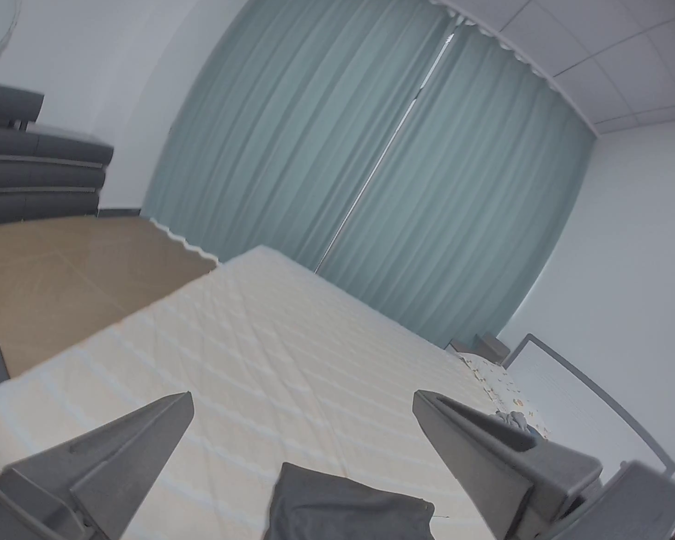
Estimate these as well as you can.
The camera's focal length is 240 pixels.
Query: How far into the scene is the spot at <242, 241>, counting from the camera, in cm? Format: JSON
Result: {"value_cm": 177.1}
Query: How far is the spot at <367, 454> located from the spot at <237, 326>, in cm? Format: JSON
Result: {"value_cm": 43.2}
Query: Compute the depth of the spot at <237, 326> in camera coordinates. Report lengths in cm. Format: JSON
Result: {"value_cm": 56.8}
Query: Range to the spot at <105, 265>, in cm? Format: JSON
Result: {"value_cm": 93.2}
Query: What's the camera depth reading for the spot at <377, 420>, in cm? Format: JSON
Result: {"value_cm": 55.2}
